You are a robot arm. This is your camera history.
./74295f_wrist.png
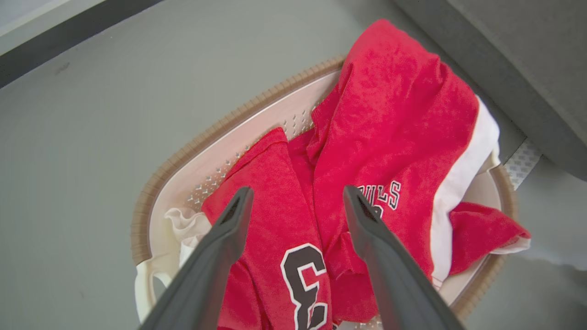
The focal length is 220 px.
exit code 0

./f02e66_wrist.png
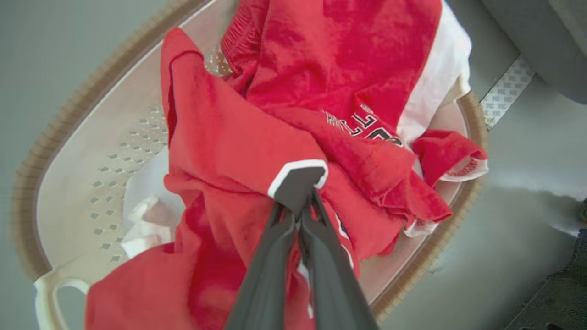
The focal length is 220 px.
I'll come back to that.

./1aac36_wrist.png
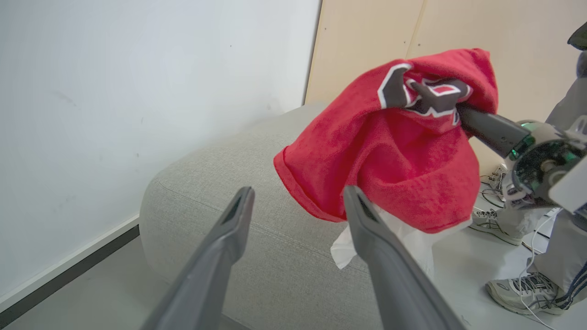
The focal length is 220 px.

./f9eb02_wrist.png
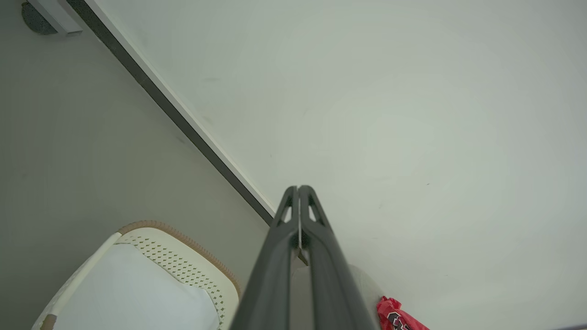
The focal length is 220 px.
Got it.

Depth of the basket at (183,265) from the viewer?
Roughly 455 millimetres.

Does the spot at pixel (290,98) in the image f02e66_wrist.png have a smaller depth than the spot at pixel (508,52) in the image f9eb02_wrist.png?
Yes.

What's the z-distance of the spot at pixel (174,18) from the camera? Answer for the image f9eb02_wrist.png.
Roughly 532 millimetres.

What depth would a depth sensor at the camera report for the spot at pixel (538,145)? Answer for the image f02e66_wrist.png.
Roughly 312 millimetres.

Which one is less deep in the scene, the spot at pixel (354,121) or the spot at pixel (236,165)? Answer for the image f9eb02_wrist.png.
The spot at pixel (354,121).

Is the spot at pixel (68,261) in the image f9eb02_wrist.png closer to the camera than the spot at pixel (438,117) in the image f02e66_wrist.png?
No.

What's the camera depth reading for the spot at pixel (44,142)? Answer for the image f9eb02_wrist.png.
Roughly 397 millimetres.

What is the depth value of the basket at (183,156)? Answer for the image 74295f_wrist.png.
Roughly 197 millimetres.

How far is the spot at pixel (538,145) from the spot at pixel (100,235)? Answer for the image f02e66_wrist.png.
Roughly 541 millimetres.

